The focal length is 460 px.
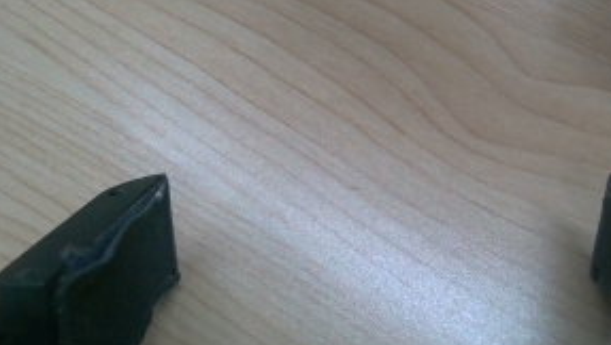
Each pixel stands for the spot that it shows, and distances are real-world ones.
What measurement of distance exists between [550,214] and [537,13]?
0.062 m

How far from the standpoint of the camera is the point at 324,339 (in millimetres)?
94

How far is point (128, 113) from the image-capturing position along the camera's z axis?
120 millimetres

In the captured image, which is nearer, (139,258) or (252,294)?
(139,258)

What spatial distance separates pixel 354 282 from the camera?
98mm

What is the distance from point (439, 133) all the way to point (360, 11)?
1.75 inches

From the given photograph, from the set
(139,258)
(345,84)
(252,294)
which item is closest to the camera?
(139,258)

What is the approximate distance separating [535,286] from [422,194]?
0.031 meters

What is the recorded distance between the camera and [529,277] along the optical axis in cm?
9.6

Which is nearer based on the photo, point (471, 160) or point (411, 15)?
point (471, 160)

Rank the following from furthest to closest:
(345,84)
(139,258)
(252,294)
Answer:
(345,84) → (252,294) → (139,258)

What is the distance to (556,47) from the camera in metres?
0.121

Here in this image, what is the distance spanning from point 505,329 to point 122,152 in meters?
0.096

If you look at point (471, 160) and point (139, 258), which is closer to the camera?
point (139, 258)

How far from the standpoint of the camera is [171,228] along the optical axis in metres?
0.085

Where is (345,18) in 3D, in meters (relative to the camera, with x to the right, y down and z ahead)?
(0.012, -0.044, 0.130)

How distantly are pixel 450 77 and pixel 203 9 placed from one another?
7.2cm

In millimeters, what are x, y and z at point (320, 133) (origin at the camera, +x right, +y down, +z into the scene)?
(4, -10, 114)

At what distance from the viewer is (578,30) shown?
123 millimetres

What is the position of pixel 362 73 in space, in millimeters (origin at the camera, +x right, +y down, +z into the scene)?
(15, -26, 121)

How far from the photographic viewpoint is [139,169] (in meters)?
0.114

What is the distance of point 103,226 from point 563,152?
0.328ft

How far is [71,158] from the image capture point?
0.380ft
